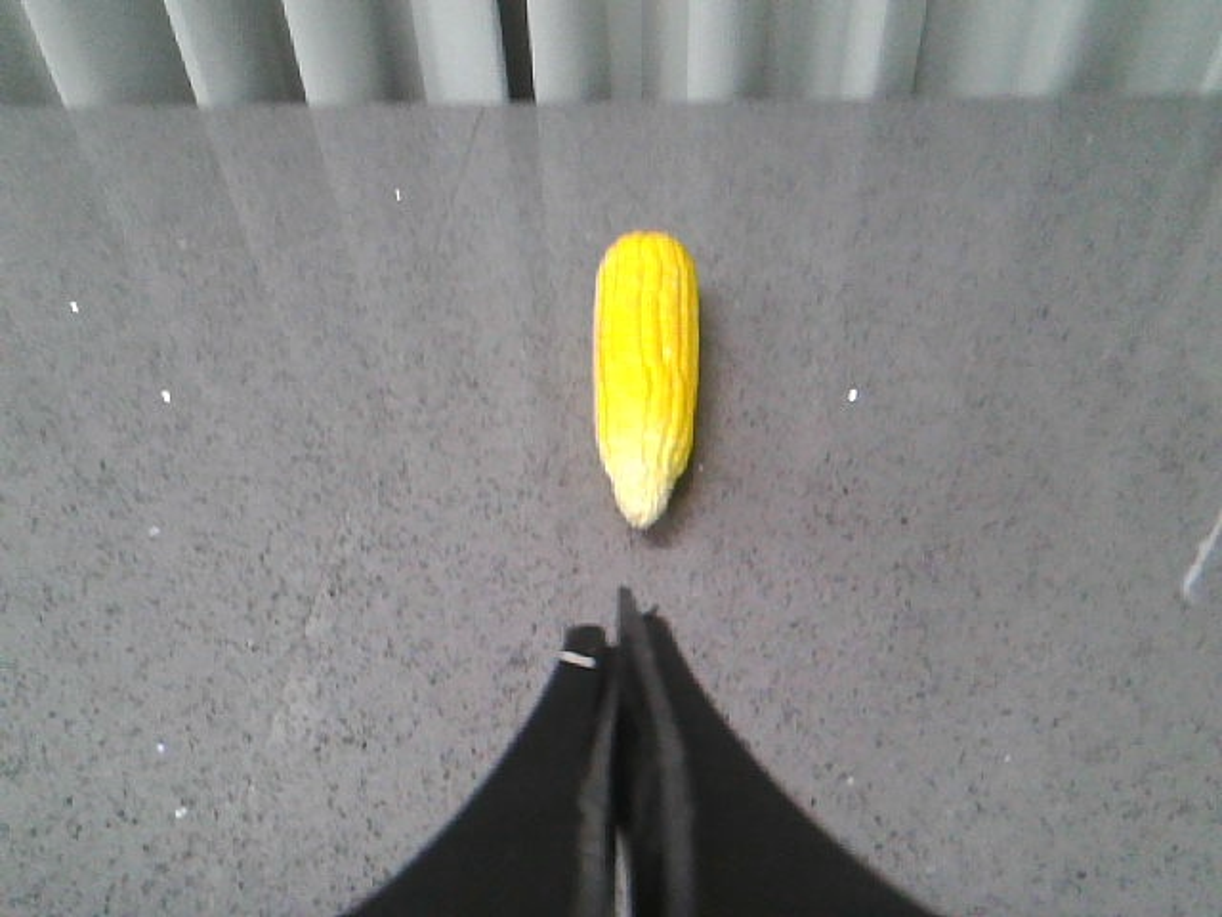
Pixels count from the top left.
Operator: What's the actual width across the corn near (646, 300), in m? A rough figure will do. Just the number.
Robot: 0.05
